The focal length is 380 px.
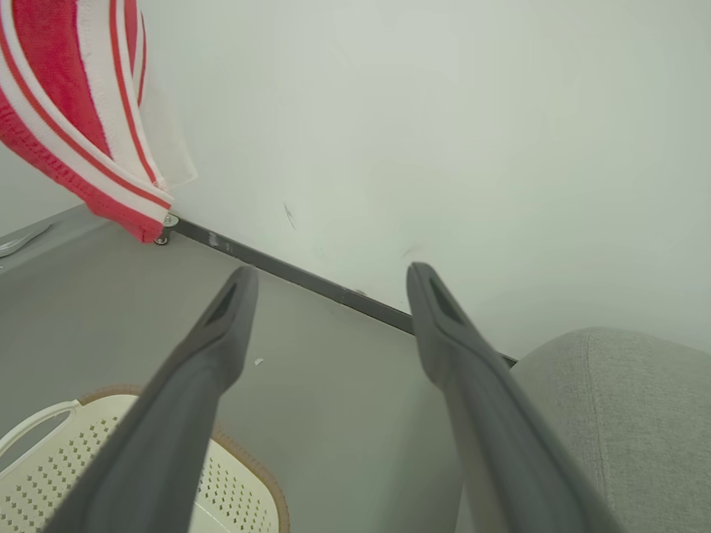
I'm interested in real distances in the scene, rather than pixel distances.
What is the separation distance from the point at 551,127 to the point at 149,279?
791mm

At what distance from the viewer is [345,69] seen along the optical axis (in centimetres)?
59.9

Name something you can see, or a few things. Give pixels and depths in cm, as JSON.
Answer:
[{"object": "basket", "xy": [53, 479], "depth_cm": 39.5}]

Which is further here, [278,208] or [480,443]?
[278,208]

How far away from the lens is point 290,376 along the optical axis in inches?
26.73

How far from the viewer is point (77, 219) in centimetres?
82.3

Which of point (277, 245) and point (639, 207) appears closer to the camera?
point (639, 207)

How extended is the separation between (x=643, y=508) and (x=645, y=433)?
0.209 ft

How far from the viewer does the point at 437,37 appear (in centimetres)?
53.4

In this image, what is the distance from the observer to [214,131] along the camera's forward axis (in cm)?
74.7

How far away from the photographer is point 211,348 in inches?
2.96

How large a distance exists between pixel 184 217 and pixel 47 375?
46.9 cm

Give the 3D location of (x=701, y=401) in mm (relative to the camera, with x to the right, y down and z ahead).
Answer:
(282, 110, 327)

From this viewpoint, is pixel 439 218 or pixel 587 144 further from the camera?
pixel 439 218

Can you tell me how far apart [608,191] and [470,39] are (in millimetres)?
285

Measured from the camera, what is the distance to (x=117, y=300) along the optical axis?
0.719m

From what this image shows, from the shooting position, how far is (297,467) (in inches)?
21.90

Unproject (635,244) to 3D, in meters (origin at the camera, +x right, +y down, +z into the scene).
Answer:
(0.402, -0.032, 0.580)
